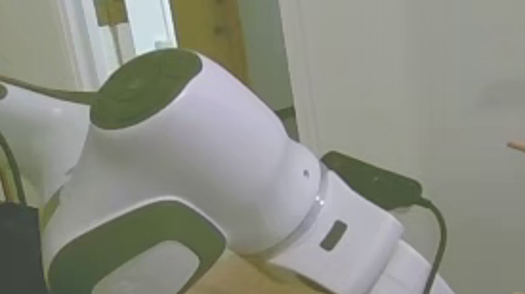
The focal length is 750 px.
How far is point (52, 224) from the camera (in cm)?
45.7
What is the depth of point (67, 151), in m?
0.500
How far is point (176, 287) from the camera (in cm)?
46.4
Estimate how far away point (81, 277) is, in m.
0.440
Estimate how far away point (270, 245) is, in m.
0.491
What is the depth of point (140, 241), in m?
0.435
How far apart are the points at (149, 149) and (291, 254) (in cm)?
12.3
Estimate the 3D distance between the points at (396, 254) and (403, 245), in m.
0.008
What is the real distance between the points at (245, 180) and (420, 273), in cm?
13.6
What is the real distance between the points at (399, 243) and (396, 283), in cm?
2.7
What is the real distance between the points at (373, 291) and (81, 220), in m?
0.187
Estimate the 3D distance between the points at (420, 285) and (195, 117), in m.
0.189
